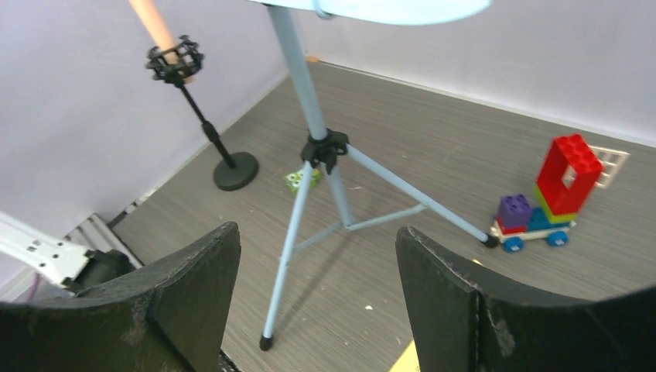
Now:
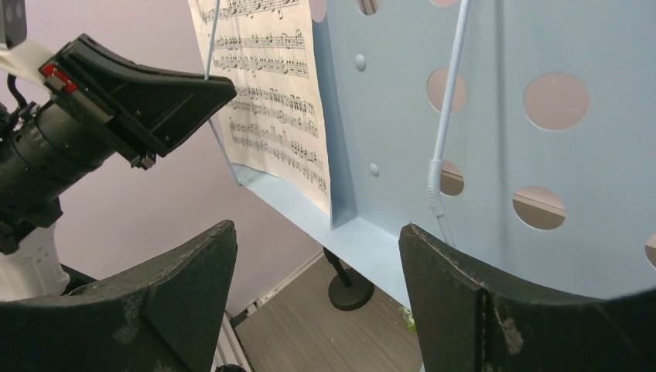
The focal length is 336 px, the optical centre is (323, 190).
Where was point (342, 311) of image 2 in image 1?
[228, 191]
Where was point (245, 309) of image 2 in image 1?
[123, 211]
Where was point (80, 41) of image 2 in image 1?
out of view
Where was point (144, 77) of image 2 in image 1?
out of view
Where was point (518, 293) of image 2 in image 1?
on the gripper
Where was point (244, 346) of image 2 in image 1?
[125, 242]
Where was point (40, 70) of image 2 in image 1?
out of view
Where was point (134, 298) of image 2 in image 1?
on the gripper
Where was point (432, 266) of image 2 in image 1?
on the gripper
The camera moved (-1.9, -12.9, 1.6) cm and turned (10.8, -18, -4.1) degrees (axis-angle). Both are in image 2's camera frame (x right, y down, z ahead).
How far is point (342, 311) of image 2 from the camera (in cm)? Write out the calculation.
Same point in image 1: (228, 191)
Lens distortion: small
With the camera's turn undone = (228, 191) rotated by (-10.8, 18, 4.1) degrees = (333, 251)
Parallax in y = 251 - 311 = -60 px
Pixels from centre = 251 - 190 = 61 px
Depth = (focal length * move down - pixels from centre * move ahead) / parallax = (336 * (-12.9) - 61 * 1.6) / (-60) = (-4334.4 - 97.6) / (-60) = -4432 / (-60) = 73.9 cm
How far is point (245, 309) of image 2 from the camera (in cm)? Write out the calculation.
Same point in image 1: (123, 211)
Lens distortion: small
With the camera's turn undone = (123, 211) rotated by (-10.8, 18, 4.1) degrees = (241, 260)
Parallax in y = 260 - 309 = -49 px
Pixels from centre = 260 - 190 = 70 px
Depth = (focal length * move down - pixels from centre * move ahead) / parallax = (336 * (-12.9) - 70 * 1.6) / (-49) = (-4334.4 - 112) / (-49) = -4446.4 / (-49) = 90.7 cm
